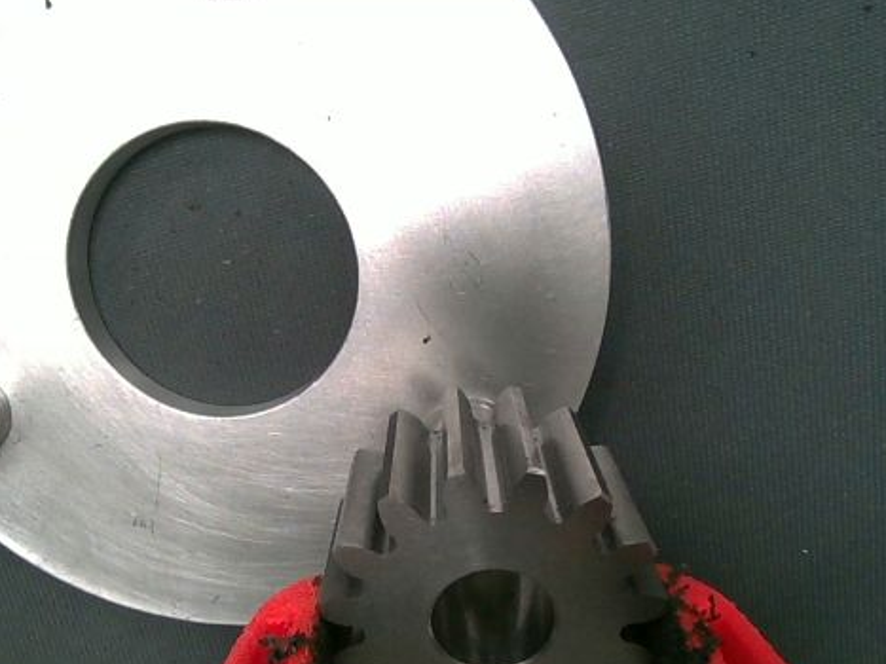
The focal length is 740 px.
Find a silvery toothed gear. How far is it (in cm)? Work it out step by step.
Location: (492, 564)
Opposite edges: (326, 614), (644, 526)
Size in pixels = √((644 - 326)² + (614 - 526)²) = 330 px
Physical size ≈ 3.8 cm
Depth = focal length × physical size / size in pixels = 740 × 3.8 / 330 = 8.5 cm
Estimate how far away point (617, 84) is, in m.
0.12
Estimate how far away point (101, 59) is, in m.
0.12
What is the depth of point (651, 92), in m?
0.12
